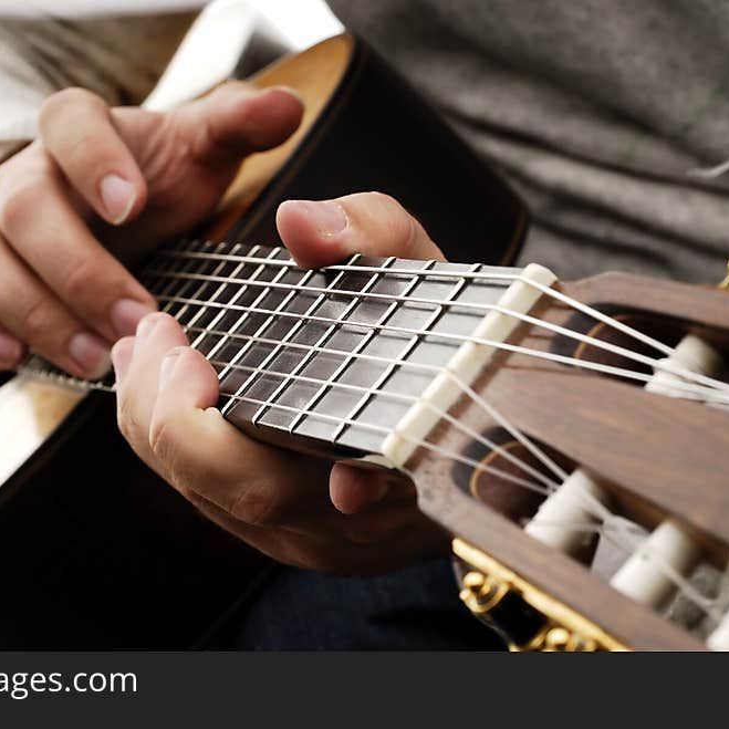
Query: How wide must the gripper open to fit around the dark wood rosewood fretboard near [319, 335]? Answer in mm.
Result: Probably around 49 millimetres.
Query: Give the depth of the dark wood rosewood fretboard near [319, 335] relative to the camera. Answer in mm.
Result: The dark wood rosewood fretboard near [319, 335] sits about 415 millimetres away.
Query: Depth reading at the guitar body near [63, 462]? Answer in mm.
Result: Depth: 541 millimetres.
